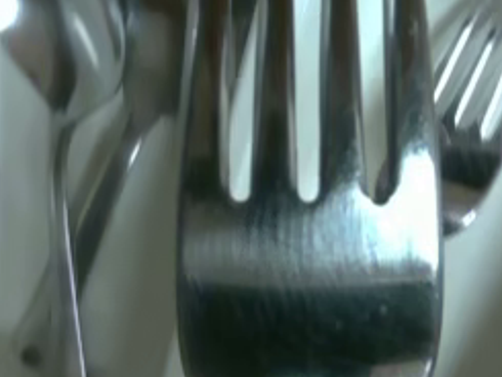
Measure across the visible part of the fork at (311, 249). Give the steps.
Actual size: about 3.0 cm
Edges: (179, 249), (441, 249)
Apparent size = 441 - 179 = 262 px
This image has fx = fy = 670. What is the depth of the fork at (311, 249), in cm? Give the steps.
Distance from the camera = focal length * actual size / apparent size = 670 * 3.0 / 262 = 7.7 cm
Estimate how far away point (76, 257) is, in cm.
22.2
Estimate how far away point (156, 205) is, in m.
0.206
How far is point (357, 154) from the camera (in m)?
0.075
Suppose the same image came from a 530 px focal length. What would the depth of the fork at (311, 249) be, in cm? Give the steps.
Distance from the camera = focal length * actual size / apparent size = 530 * 3.0 / 262 = 6.1 cm
